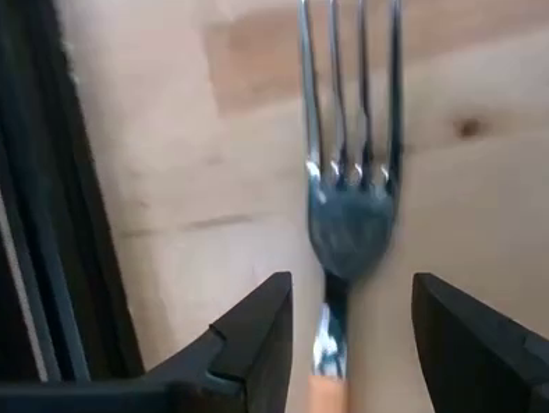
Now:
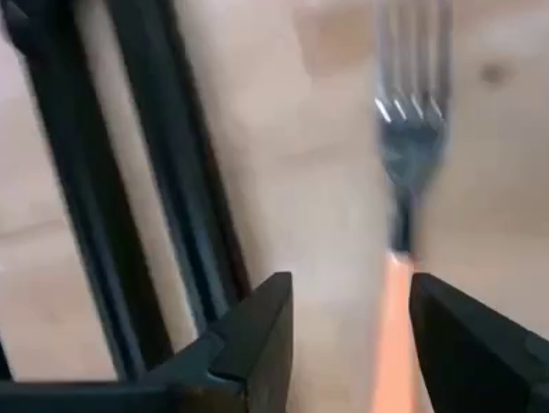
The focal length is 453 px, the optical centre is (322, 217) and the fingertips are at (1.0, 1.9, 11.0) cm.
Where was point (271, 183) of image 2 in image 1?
[170, 251]
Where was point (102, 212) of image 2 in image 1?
out of view
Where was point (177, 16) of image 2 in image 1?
[61, 19]
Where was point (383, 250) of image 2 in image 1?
[308, 368]
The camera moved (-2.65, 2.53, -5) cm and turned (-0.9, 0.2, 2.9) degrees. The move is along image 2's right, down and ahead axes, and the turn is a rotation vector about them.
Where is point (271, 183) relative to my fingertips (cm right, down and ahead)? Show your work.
Match in image 1: (170, 251)
Lens distortion: small
Corrected for the turn = (170, 251) rotated by (0.9, -0.2, -2.9) degrees = (170, 252)
Parallax in x = 170 - 271 = -101 px
Pixels from centre = 170 - 322 = -152 px
Depth = (focal length * move right - pixels from centre * move ahead) / parallax = (453 * (-2.65) - (-152) * (-5)) / (-101) = (-1200.45 - 760) / (-101) = -1960.45 / (-101) = 19.4 cm
Right of the camera = (x - centre x) * depth / focal length = (271 - 322) * 19.4 / 453 = -2.2 cm
Down from the camera = (y - centre y) * depth / focal length = (183 - 217) * 19.4 / 453 = -1.5 cm
Offset = (right, down, depth) - fingertips = (-2.2, -1.5, 19.4) - (1.0, 1.9, 11.0) = (-3.2, -3.4, 8.4) cm
If I closed now, would that point be between the fingertips? no
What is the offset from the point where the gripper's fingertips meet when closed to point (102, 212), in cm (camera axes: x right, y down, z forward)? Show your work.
Match in image 1: out of view, so can't triangulate
Depth by eye ~ 21.2 cm
Right of the camera = (x - centre x) * depth / focal length = (102 - 322) * 21.2 / 453 = -10.3 cm
Down from the camera = (y - centre y) * depth / focal length = (212 - 217) * 21.2 / 453 = -0.2 cm
Offset = (right, down, depth) - fingertips = (-10.3, -0.2, 21.2) - (1.0, 1.9, 11.0) = (-11.3, -2.1, 10.2) cm
If I closed now, would that point be between the fingertips? no
